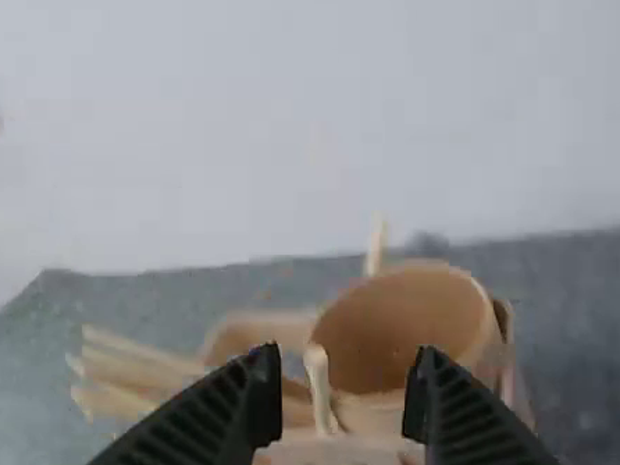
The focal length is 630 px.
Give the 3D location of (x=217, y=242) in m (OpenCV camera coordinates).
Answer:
(-0.099, 0.011, 0.673)

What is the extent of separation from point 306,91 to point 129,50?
162 mm

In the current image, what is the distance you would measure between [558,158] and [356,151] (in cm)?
15.9

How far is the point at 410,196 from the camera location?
21.43 inches

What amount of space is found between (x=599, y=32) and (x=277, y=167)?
283mm

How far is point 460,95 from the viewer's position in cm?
47.0

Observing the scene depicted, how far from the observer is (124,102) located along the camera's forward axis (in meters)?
0.59

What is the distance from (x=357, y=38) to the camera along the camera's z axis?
0.47m

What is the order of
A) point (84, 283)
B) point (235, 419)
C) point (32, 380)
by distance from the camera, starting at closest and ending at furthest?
point (235, 419) → point (32, 380) → point (84, 283)

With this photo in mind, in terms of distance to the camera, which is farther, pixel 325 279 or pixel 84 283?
pixel 84 283

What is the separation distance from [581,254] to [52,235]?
0.59 meters

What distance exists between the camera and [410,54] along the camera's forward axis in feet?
1.52

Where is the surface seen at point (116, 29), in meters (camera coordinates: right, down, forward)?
(-0.165, -0.172, 0.537)

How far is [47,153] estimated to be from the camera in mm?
673

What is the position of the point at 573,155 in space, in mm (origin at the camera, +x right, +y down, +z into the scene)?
(194, -57, 468)

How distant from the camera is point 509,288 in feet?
1.57

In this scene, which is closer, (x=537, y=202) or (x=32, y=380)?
(x=537, y=202)

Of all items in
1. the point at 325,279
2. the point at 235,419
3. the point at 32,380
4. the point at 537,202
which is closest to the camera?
the point at 235,419

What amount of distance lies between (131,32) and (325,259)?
267 millimetres

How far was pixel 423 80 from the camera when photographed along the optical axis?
1.553 feet

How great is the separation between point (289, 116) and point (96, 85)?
0.19m

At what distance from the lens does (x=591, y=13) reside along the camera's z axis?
1.325 ft

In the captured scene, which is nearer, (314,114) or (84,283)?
(314,114)
